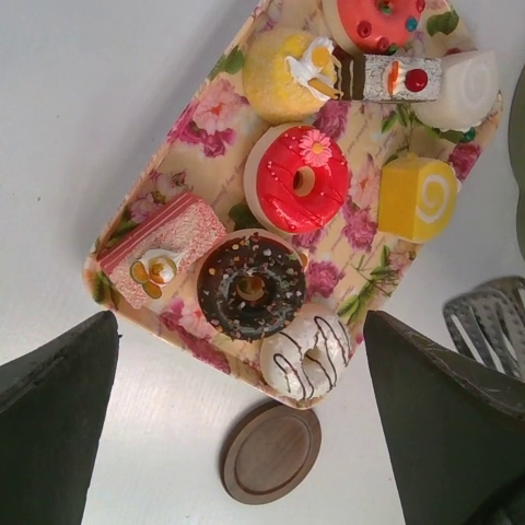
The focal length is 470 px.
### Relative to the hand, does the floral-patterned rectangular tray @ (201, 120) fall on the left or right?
Left, judging by the image.

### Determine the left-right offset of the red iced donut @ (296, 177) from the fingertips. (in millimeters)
34 mm right or so.

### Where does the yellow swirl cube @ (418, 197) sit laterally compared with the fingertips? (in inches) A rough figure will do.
My estimate is 5 in right.

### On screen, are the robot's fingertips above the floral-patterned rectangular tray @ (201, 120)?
No.

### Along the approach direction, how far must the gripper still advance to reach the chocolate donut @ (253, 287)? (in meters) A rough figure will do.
Estimated 0.09 m.

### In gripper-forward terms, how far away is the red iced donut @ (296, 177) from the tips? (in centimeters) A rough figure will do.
I'd say 15 cm.

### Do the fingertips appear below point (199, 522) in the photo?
No.

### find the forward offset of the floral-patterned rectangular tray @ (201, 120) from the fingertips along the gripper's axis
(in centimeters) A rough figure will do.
16 cm along the approach axis.

